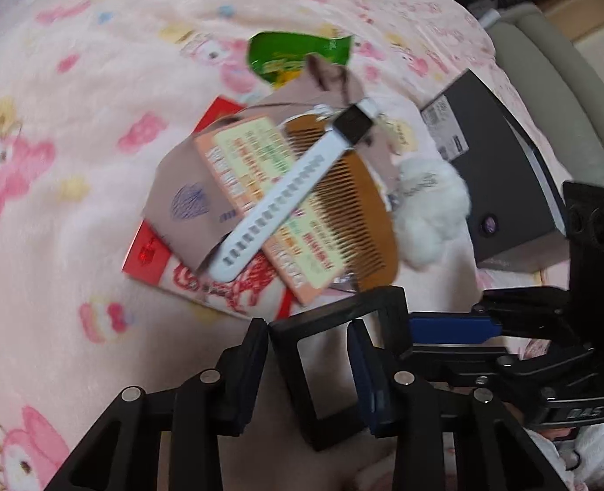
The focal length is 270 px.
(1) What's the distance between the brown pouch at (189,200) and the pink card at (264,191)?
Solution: About 35 millimetres apart.
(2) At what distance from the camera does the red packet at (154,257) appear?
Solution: Around 104 millimetres.
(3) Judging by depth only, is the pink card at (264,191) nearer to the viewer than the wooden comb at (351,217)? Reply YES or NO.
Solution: YES.
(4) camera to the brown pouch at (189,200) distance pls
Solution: Around 108 millimetres.
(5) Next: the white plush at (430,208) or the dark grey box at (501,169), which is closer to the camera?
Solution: The white plush.
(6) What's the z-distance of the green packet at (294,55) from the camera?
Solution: Its depth is about 190 millimetres.
